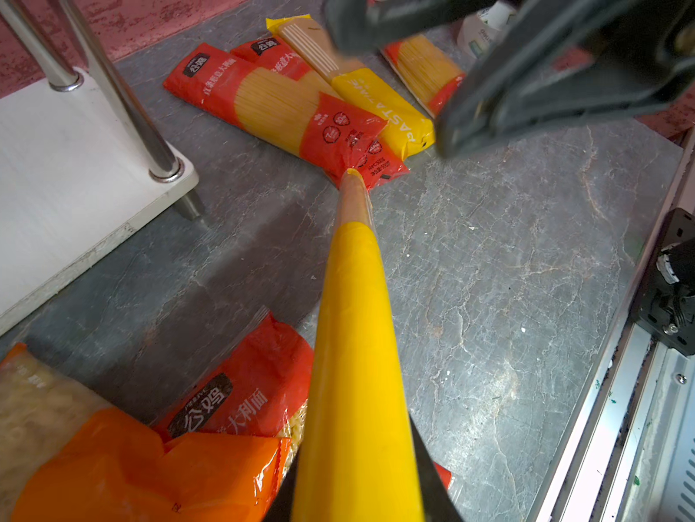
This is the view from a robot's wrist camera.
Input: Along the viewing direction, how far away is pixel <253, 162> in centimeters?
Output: Around 37.9cm
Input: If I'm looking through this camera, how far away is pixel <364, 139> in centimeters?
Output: Around 34.8cm
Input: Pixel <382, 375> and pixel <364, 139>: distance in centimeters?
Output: Around 32.0cm
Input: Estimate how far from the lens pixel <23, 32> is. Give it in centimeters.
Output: Around 27.4cm
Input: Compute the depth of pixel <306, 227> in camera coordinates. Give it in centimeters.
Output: Around 34.8cm
